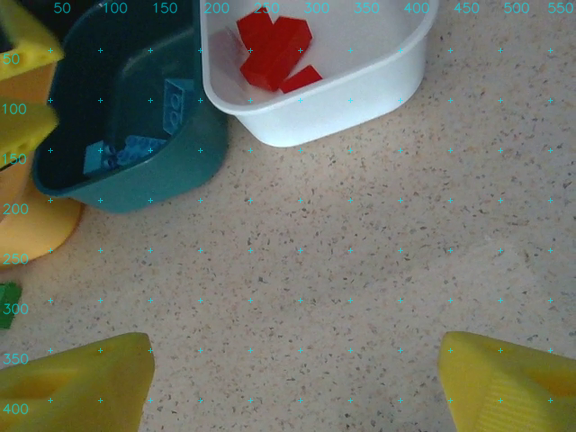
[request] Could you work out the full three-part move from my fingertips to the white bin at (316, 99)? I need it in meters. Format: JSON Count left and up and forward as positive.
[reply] {"left_m": -0.015, "up_m": 0.042, "forward_m": 0.166}
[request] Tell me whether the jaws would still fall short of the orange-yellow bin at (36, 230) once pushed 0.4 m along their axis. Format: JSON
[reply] {"value": false}
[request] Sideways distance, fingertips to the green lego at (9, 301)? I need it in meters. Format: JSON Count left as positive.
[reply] {"left_m": 0.263}
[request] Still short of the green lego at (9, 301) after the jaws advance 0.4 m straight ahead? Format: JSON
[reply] {"value": false}
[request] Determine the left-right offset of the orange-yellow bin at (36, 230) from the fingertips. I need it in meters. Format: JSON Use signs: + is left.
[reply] {"left_m": 0.224}
